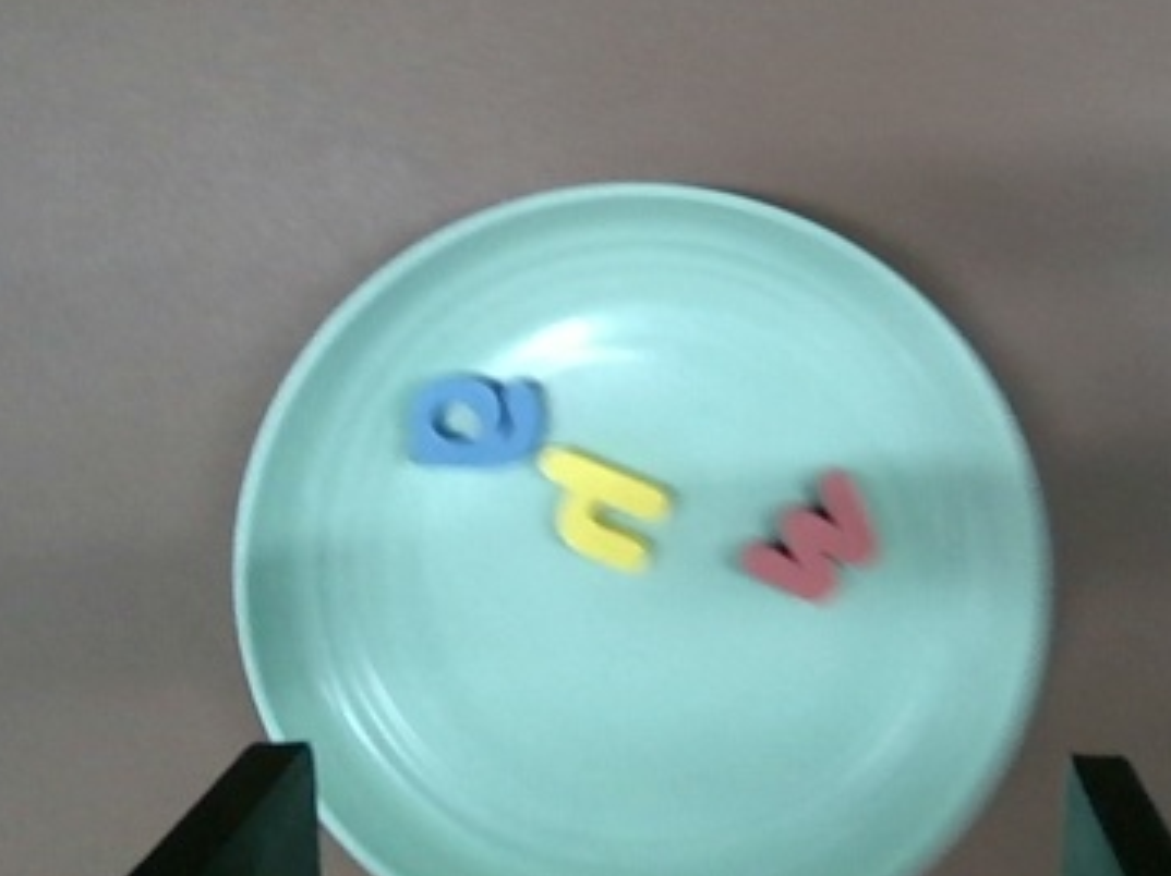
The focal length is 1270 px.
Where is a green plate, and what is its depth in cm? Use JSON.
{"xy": [672, 766], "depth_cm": 33.8}
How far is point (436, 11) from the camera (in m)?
0.325
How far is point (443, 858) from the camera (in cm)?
32.7
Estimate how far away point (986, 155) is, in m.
0.333
